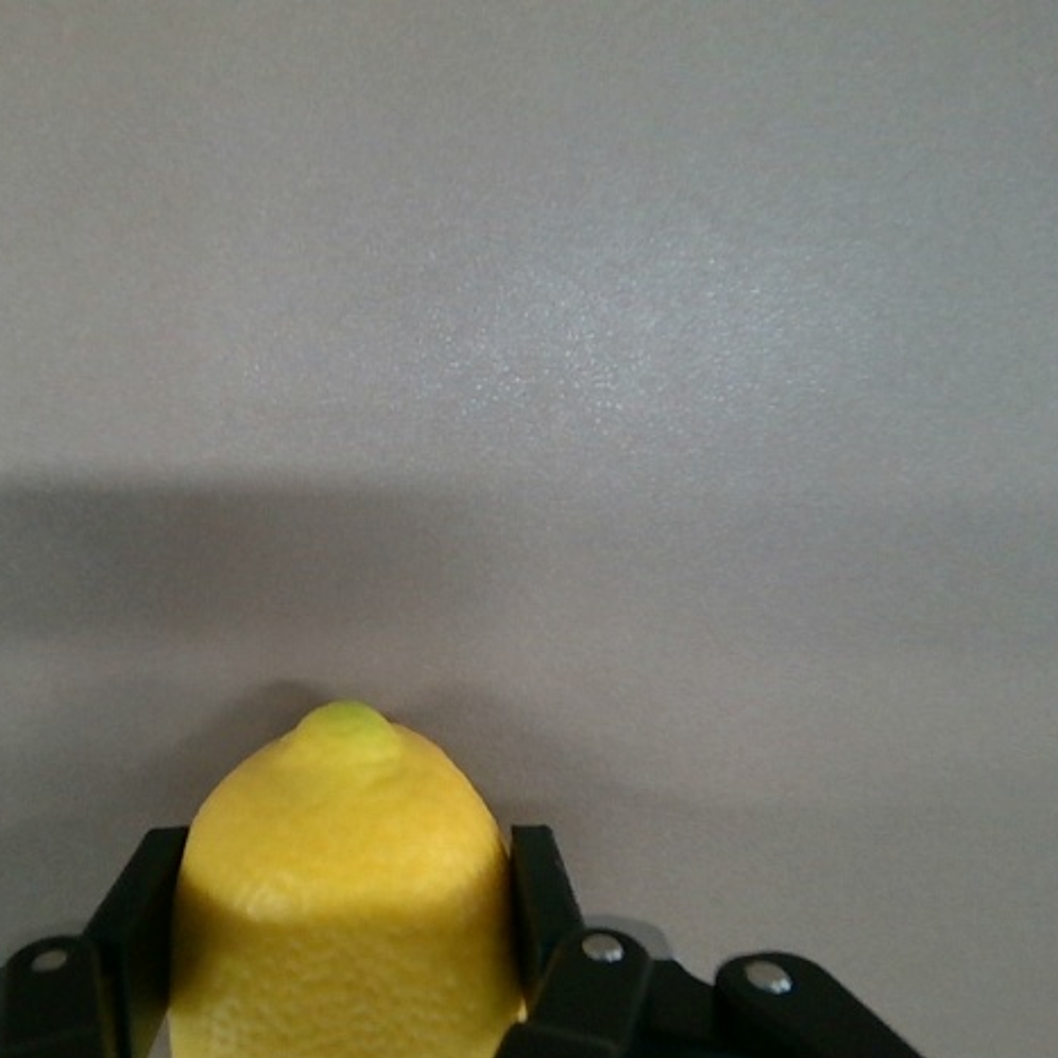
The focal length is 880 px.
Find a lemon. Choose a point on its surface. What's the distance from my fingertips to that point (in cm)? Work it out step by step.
Where the fingertips would meet: at (349, 866), depth ≈ 16.4 cm
Lemon: at (343, 923), depth ≈ 12.0 cm
Forward = object depth − fingertip depth = 12.0 − 16.4 = -4.4 cm
Right of the fingertips ≈ 0.2 cm
Down from the fingertips ≈ -0.8 cm
Total distance = √(forward² + right² + down²) = √((-4.4)² + 0.2² + (-0.8)²) = 4.5 cm
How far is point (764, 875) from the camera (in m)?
0.179
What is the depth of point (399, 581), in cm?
17.0
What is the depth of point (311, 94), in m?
0.159
